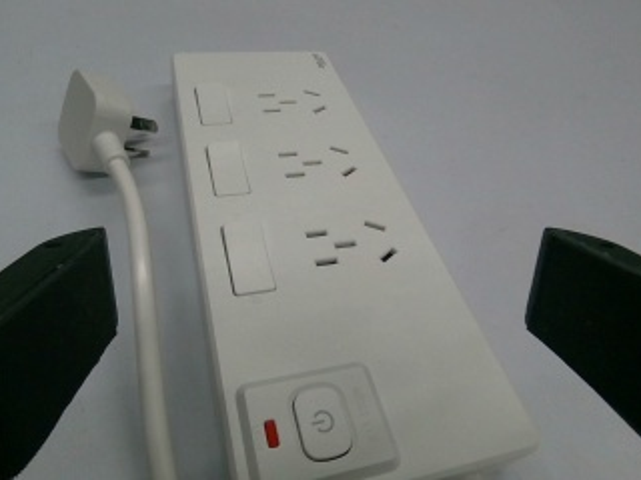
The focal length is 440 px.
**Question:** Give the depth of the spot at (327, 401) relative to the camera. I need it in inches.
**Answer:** 4.6 inches

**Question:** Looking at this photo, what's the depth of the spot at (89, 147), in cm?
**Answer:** 17.3 centimetres

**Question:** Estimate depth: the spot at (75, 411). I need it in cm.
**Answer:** 13.1 centimetres

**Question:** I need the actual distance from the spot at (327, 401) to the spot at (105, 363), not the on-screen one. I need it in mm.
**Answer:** 78 millimetres

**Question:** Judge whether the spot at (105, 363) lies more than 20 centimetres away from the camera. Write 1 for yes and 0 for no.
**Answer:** 0

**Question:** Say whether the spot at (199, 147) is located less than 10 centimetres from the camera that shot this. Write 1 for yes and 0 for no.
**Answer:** 0

